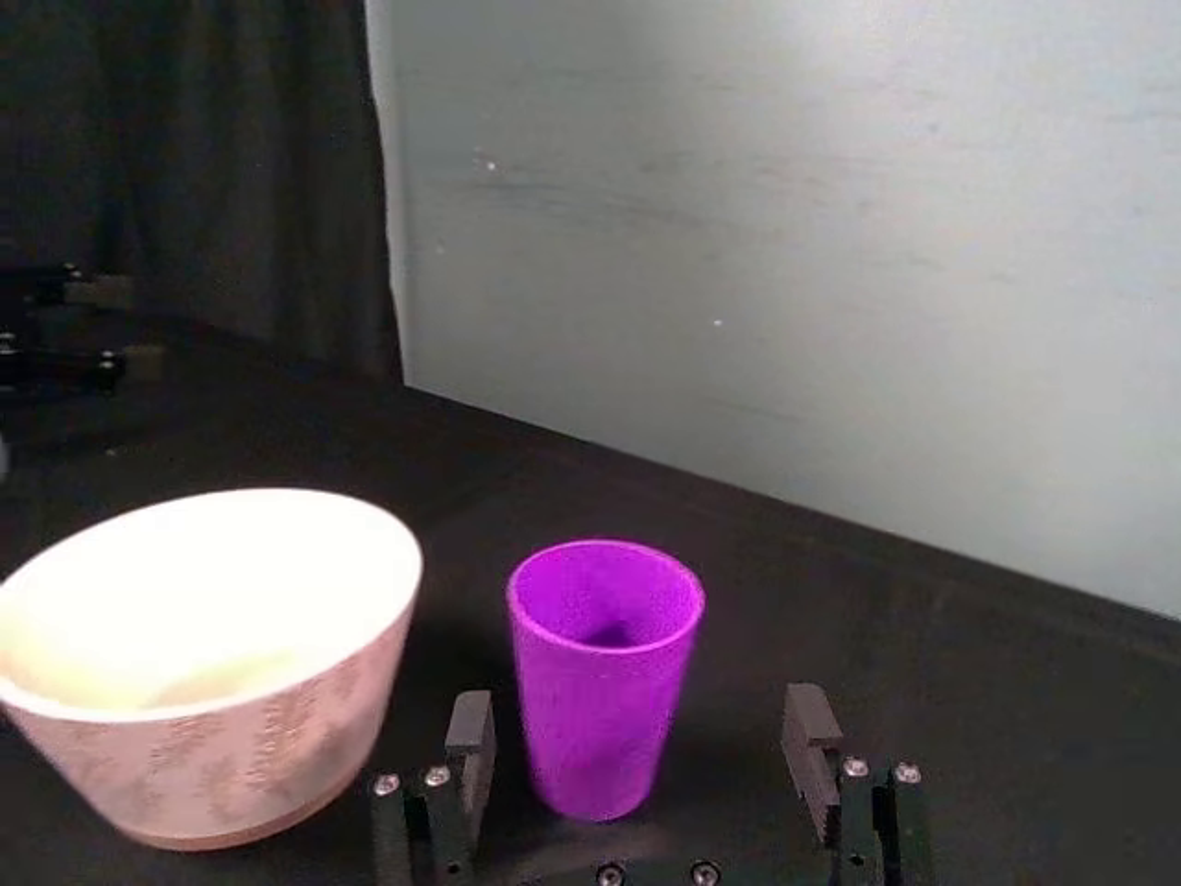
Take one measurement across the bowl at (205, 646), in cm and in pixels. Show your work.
True size ≈ 13.1 cm
Opposite edges: (211, 493), (211, 850)
Size in pixels = 850 - 493 = 357 px
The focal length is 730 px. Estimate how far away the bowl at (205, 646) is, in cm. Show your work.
Depth = focal length * true size / size in pixels = 730 * 13.1 / 357 = 26.8 cm
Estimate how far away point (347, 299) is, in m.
0.963
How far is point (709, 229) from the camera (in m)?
0.765
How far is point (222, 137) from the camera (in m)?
0.850
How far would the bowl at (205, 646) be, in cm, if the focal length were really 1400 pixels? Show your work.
Depth = focal length * true size / size in pixels = 1400 * 13.1 / 357 = 51.4 cm
